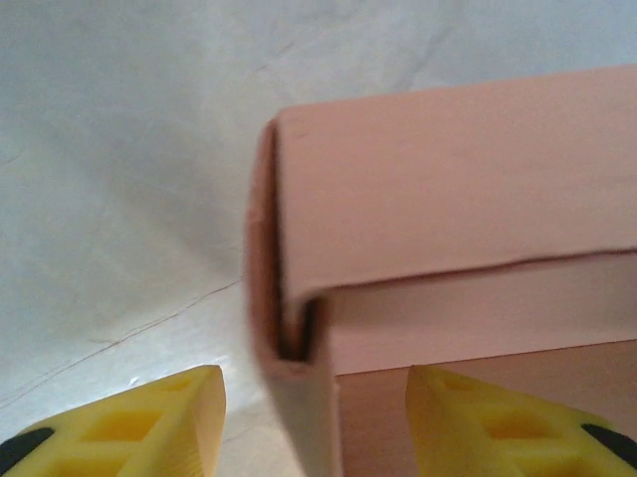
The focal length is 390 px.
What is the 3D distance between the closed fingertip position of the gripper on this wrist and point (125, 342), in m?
0.06

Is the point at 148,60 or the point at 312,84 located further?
the point at 312,84

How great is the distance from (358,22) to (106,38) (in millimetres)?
76

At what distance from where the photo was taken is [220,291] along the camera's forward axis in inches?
4.84

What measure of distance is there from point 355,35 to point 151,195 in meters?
0.08

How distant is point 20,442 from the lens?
0.06 m

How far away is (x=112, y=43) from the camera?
0.10 meters

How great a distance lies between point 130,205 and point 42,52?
0.04 meters

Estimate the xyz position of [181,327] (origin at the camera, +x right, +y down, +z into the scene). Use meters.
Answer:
(-0.040, 0.027, 0.119)

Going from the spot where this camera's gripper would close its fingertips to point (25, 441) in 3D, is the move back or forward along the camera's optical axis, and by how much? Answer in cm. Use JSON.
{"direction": "back", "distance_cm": 3.3}

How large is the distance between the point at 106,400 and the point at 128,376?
0.05 m

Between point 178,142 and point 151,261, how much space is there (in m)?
0.04

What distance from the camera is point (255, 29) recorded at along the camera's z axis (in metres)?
0.11

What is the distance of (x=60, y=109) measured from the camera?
0.316 ft

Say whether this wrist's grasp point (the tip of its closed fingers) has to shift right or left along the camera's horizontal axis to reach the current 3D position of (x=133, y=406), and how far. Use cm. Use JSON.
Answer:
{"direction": "left", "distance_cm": 3.3}

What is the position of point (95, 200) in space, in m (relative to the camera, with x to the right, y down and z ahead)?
(-0.058, -0.011, 0.103)

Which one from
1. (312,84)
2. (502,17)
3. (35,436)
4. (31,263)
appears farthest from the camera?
(502,17)

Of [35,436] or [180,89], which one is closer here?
[35,436]

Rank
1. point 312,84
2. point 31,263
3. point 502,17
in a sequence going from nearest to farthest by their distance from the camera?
point 31,263
point 312,84
point 502,17

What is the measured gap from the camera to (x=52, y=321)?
0.339 feet

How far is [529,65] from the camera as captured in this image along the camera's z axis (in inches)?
6.54

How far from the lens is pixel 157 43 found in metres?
0.10

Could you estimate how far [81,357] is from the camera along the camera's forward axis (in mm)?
108

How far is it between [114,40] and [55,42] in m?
0.01

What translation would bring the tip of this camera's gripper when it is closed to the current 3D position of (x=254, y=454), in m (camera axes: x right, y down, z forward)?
(-0.022, 0.042, 0.046)

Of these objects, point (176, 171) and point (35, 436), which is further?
point (176, 171)

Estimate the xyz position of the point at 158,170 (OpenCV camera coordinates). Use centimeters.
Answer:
(-4.3, -1.9, 10.9)
